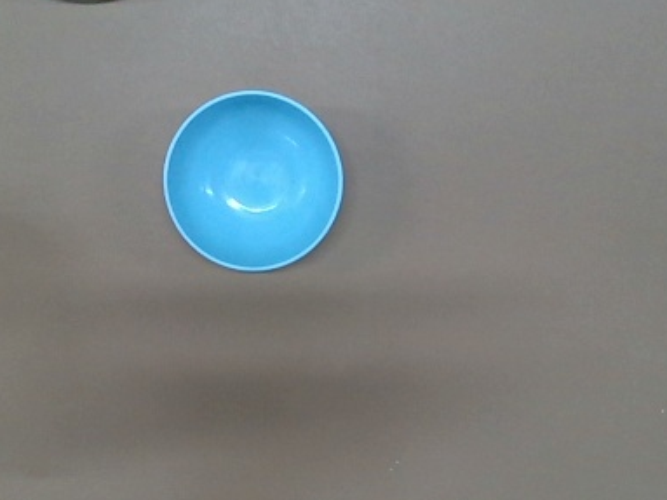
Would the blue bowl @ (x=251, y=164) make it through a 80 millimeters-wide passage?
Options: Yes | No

No

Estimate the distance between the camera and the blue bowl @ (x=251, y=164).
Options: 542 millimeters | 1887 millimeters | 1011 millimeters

542 millimeters

